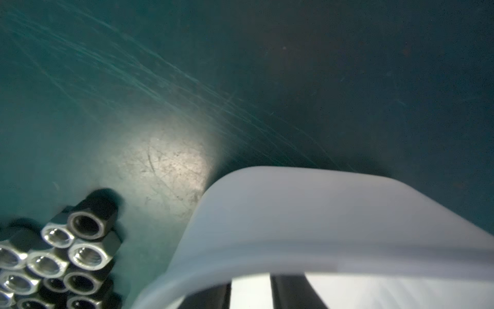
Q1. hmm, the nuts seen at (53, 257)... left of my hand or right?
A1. Left

